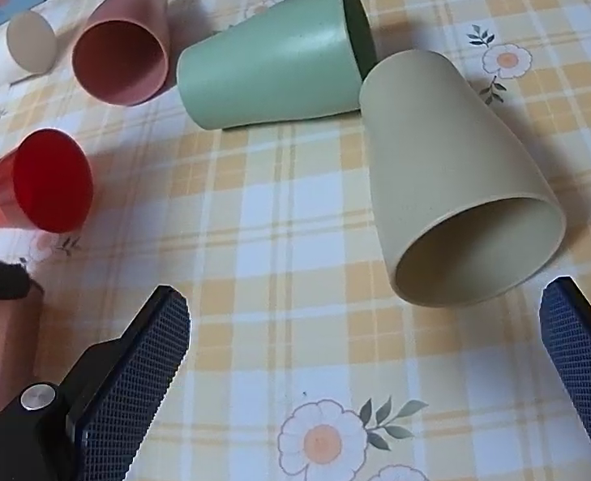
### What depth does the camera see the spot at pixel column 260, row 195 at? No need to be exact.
11 in

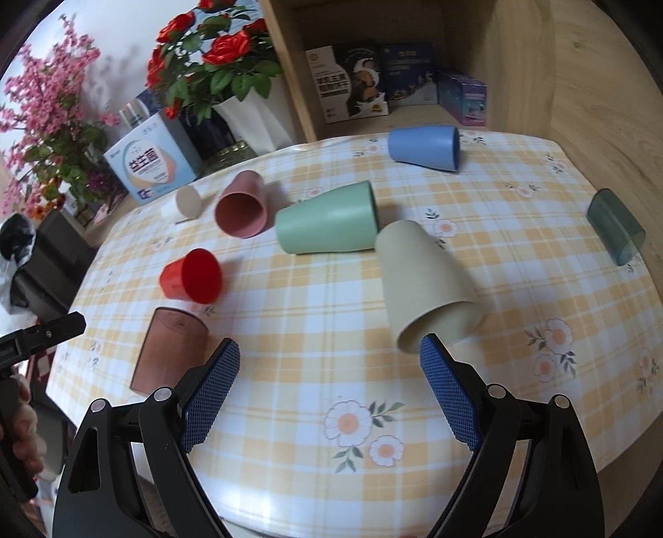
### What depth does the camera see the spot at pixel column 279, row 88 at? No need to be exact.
15 in

